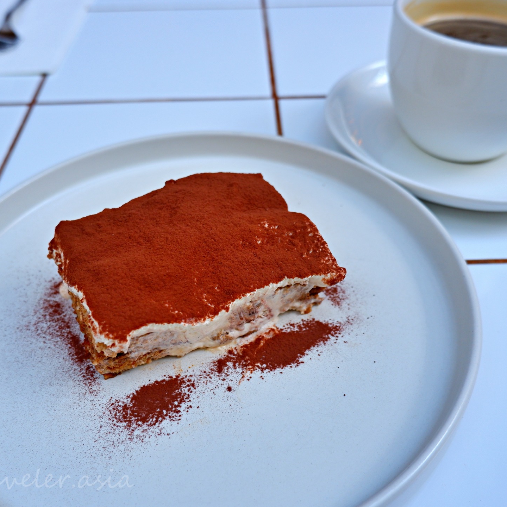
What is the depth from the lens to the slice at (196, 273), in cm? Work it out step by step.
Edge pixels: (76, 318), (317, 228)
Actual span parallel to the image plane ≈ 10.3 cm
Span in pixels = sqrt((317 - 76)^2 + (318 - 228)^2) = 257 px
Focal length ≈ 580 px
Depth = focal length * actual span / span in pixels = 580 * 10.3 / 257 = 23.2 cm
